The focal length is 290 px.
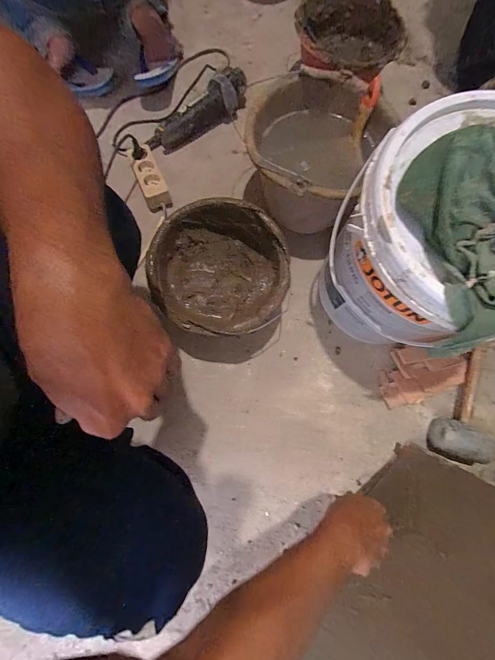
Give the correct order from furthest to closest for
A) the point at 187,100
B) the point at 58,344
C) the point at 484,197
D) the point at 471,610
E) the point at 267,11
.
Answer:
the point at 267,11 → the point at 187,100 → the point at 471,610 → the point at 484,197 → the point at 58,344

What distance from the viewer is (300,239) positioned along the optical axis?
2.435 ft

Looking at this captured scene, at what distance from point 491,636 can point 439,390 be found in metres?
0.385

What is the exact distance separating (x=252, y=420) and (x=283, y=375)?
117mm

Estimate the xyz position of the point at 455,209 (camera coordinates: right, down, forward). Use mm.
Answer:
(229, -132, 324)

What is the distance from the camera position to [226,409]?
0.634 meters

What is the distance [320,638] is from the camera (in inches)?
16.30

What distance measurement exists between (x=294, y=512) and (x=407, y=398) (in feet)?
1.090

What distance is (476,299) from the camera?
32.4 centimetres

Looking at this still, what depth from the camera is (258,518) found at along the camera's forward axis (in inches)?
23.29

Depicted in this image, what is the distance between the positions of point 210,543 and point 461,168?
727 millimetres

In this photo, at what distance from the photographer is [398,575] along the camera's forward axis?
428mm

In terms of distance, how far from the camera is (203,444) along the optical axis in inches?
24.37

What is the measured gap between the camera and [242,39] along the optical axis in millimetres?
896

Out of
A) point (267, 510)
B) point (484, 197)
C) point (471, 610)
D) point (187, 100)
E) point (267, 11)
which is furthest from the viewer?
point (267, 11)

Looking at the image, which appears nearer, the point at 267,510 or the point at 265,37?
the point at 267,510

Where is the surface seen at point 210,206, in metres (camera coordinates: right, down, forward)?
(-0.071, -0.234, 0.556)

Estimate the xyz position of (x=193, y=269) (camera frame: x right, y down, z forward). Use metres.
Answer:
(-0.104, -0.118, 0.570)

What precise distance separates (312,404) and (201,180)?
25.82 inches

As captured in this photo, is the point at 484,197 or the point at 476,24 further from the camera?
the point at 476,24

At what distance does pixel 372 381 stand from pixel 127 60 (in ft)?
3.369

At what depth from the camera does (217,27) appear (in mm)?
918

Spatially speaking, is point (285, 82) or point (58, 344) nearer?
point (58, 344)
